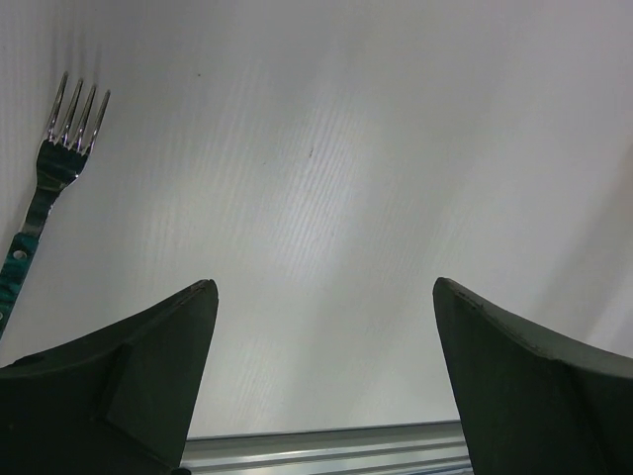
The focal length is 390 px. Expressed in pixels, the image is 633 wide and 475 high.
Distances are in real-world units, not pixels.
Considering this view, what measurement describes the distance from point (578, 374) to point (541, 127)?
1.031 ft

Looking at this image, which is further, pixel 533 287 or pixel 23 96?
pixel 533 287

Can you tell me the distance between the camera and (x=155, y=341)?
97mm

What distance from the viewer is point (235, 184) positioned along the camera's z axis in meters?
0.257

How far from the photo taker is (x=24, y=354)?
0.856 feet

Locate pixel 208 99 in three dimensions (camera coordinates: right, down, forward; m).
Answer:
(-0.068, -0.083, 0.229)

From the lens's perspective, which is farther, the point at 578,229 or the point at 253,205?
the point at 578,229

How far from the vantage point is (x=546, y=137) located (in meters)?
0.326

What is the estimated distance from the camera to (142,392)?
0.090 meters

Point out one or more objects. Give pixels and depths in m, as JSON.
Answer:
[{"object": "fork", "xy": [48, 178], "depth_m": 0.217}, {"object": "aluminium rail", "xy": [317, 444], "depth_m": 0.410}]

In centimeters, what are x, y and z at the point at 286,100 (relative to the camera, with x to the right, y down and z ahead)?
(-2.2, -8.7, 24.4)

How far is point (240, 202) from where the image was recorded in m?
0.263

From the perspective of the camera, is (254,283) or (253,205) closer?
(253,205)

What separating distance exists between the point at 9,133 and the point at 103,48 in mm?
68

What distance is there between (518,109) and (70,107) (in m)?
0.310

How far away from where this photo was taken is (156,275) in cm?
26.7

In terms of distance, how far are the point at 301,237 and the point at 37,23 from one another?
0.632 feet

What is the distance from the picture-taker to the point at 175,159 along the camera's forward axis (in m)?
0.238
